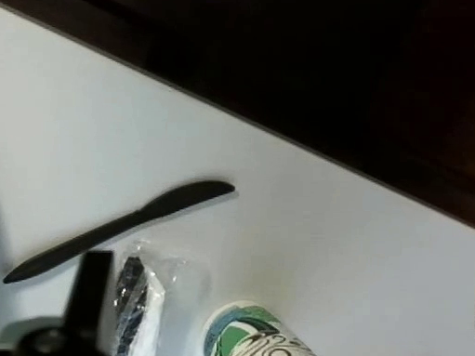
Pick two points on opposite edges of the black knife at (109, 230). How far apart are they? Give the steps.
Real size ~ 15.5 cm
Endpoints: (8, 273), (227, 181)
Apparent size = sqrt((227 - 8)**2 + (273 - 181)**2) = 238 px
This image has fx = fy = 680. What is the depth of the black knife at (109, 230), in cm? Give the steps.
Depth = focal length * real size / apparent size = 680 * 15.5 / 238 = 44.3 cm
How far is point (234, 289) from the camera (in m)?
0.492
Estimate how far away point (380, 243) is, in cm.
50.6
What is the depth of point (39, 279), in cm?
45.4
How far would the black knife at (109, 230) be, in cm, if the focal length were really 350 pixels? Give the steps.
Depth = focal length * real size / apparent size = 350 * 15.5 / 238 = 22.8 cm
